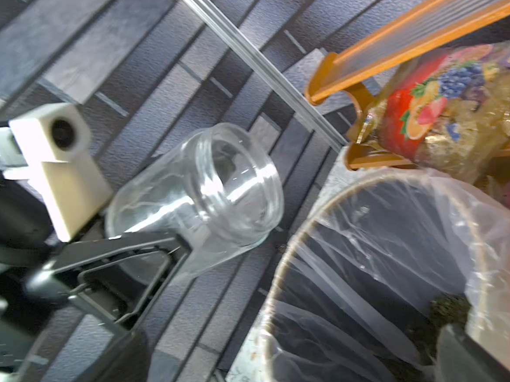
Does the fruit-print bag at (457, 100) lie within pixel columns width / 2 to width?

Yes.

If a left-to-right scan line sweeps across the photo, does it pass the gripper before or after the jar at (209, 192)?

After.

Of the left or right border of the picture, which does the fruit-print bag at (457, 100) sit away from?

Left.

